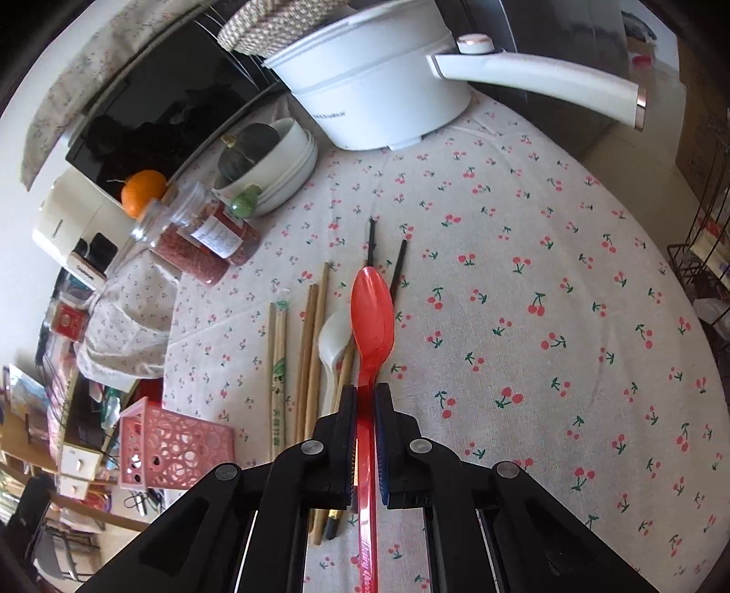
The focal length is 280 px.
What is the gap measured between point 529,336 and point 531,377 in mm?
27

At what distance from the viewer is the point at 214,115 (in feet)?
1.153

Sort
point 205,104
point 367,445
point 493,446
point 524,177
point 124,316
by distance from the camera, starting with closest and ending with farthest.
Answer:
point 367,445 → point 493,446 → point 524,177 → point 205,104 → point 124,316

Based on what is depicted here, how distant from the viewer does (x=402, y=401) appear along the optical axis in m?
0.183

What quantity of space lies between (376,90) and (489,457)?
0.333 meters

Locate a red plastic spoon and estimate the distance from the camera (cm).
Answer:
[372, 315], 12.4 cm

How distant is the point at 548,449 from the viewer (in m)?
0.128

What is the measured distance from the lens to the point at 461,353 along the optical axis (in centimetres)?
17.8

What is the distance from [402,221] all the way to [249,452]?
25.6 centimetres

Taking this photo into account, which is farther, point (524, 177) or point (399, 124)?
point (399, 124)

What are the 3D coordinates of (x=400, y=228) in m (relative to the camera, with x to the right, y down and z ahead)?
(0.031, -0.084, 0.245)

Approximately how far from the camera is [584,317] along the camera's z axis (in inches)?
5.73

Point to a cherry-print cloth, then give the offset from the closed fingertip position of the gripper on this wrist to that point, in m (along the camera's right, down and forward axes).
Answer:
(548, 274), offset (0.128, -0.070, 0.040)

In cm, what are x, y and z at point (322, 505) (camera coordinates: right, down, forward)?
(-1.2, 5.0, 6.4)

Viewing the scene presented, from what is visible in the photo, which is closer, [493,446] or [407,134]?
[493,446]

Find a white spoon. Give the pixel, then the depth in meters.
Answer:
(333,338), 0.213 meters

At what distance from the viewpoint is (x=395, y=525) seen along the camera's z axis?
0.147 metres

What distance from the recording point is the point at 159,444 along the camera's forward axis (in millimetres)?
160

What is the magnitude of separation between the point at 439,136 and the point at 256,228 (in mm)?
272

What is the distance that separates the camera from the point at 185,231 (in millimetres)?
275
